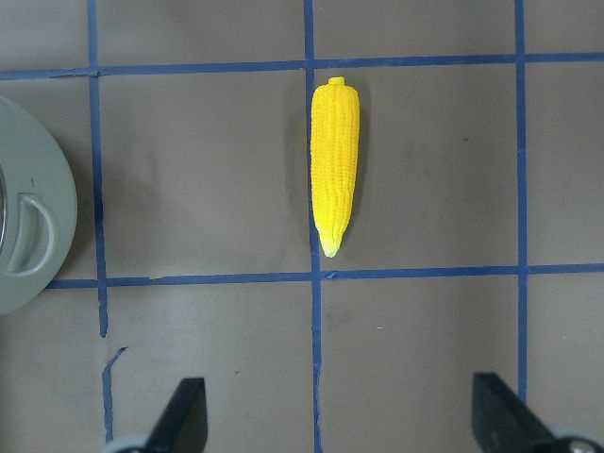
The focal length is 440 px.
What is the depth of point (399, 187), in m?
0.494
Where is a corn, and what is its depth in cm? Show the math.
Pixel: (336, 110)
Edges: (331, 257), (336, 78)
Apparent size = √((336 − 331)² + (257 − 78)²) = 179 px
True size ≈ 18.7 cm
Depth = focal length × true size ÷ apparent size = 440 × 18.7 ÷ 179 = 46.0 cm
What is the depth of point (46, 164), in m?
0.424
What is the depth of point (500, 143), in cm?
49.1
